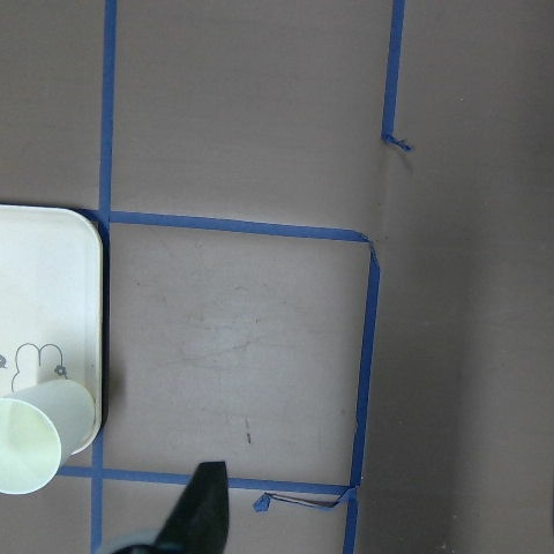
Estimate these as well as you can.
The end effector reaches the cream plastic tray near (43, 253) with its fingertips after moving 29.0 centimetres left, 4.5 centimetres up and 31.6 centimetres forward.
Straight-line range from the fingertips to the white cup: 44.2 centimetres.
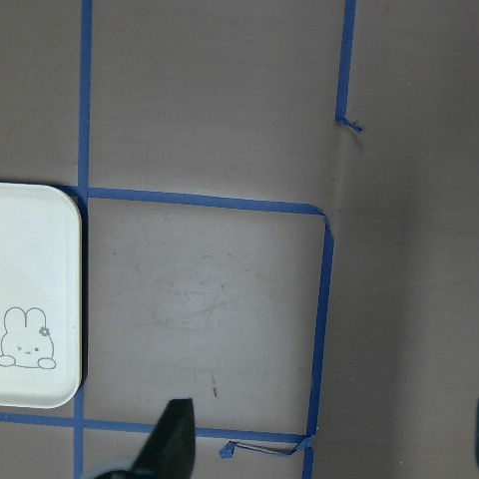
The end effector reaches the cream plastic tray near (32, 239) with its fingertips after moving 27.9 centimetres left, 2.7 centimetres up and 29.2 centimetres forward.
